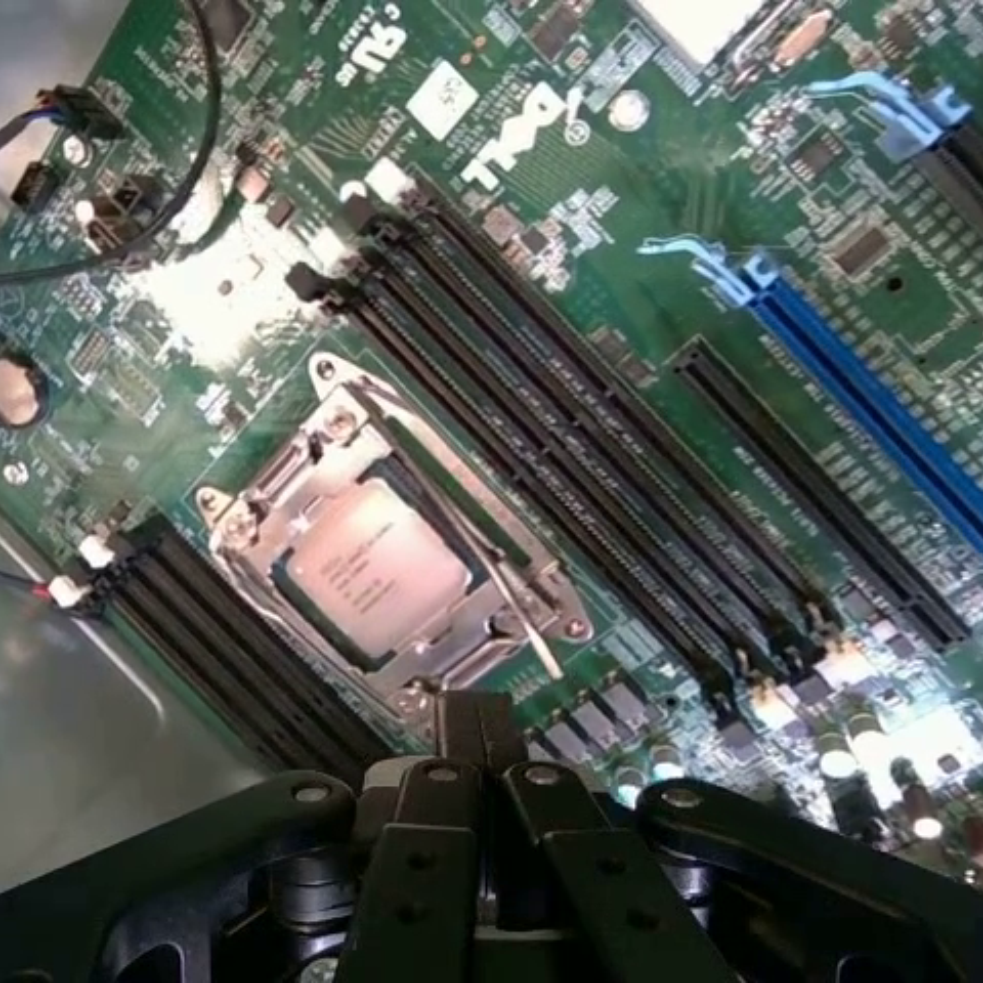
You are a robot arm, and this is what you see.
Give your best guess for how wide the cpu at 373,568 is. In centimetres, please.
I'd put it at 4.4 centimetres.
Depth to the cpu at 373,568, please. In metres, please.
Depth: 0.221 metres.
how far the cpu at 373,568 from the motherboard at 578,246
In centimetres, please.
9.8 centimetres or so.
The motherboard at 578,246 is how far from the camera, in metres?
The depth is 0.186 metres.
